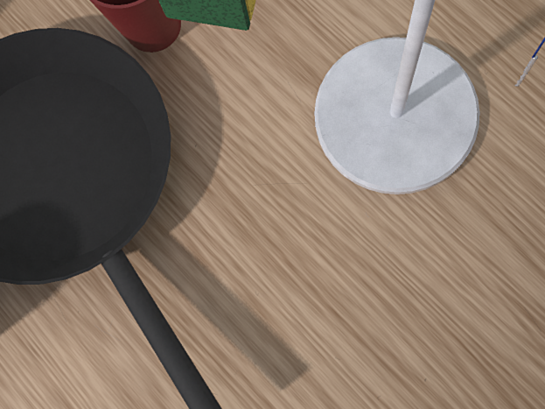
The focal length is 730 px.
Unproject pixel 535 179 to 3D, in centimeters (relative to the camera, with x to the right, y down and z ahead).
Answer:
(23.8, -2.3, 65.6)

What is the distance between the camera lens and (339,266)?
653 millimetres

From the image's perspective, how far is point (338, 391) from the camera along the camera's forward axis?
62.9 cm

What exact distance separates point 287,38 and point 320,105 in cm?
8.3

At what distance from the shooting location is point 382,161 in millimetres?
657

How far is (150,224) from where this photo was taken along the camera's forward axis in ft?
2.215

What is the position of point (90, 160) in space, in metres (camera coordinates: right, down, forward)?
(-0.173, -0.041, 0.690)

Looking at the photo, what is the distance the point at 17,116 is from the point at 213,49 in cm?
20.2

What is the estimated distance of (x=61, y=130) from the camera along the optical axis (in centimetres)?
69.9

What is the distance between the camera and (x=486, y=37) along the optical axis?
690 millimetres

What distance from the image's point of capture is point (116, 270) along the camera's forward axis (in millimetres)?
620

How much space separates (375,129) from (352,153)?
0.032m

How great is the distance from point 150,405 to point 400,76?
353 millimetres

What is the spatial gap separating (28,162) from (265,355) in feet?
0.951

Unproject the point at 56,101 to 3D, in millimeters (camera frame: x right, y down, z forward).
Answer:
(-210, -100, 706)

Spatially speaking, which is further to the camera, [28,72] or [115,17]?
[28,72]

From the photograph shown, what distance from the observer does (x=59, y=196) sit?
684 millimetres

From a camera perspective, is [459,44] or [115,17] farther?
[459,44]

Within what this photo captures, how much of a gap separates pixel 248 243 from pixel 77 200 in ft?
0.545

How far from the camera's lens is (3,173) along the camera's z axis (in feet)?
2.275
